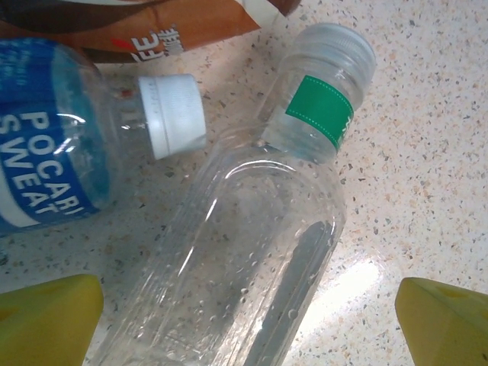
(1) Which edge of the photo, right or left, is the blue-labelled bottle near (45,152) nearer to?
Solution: Left.
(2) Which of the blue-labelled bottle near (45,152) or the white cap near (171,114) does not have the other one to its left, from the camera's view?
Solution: The blue-labelled bottle.
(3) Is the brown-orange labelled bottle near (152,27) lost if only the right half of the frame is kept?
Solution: Yes.
